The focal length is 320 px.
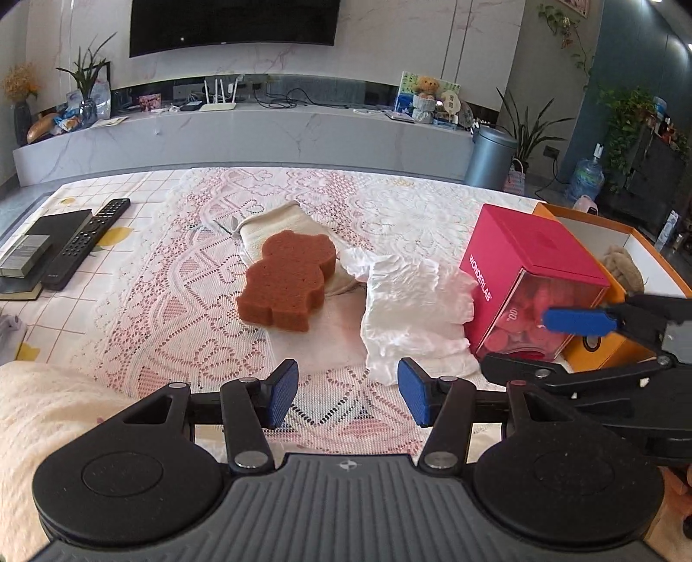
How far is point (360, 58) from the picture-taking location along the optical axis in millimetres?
1489

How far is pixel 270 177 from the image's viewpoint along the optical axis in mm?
549

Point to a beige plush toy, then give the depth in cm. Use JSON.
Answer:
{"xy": [623, 268], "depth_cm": 29.1}

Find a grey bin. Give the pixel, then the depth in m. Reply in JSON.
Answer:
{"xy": [491, 156], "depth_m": 1.538}

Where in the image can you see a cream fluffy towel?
(43, 415)

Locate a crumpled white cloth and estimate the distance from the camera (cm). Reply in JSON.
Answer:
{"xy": [415, 311], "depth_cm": 26.7}

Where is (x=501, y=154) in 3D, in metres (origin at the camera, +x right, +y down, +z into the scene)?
(0.839, -0.734, 1.510)

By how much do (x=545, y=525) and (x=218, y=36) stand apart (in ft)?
6.391

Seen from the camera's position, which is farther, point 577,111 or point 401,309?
point 577,111

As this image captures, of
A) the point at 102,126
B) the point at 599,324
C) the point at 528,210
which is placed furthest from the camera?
the point at 102,126

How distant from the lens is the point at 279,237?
330mm

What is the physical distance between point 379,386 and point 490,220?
0.611ft

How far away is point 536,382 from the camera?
12.8cm

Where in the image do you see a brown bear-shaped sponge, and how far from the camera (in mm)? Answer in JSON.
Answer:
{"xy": [288, 279], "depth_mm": 284}

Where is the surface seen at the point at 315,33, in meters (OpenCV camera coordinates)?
(-0.168, -1.339, 1.298)

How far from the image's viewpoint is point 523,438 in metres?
0.061

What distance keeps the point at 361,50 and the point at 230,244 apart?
5.548ft

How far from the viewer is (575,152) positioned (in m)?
1.938

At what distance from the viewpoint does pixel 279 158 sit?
162.0 centimetres

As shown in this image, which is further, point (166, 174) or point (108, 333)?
point (166, 174)

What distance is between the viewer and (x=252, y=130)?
1.488 meters

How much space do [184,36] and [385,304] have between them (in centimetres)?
187.1

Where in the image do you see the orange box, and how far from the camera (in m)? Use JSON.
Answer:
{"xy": [606, 346], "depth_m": 0.253}
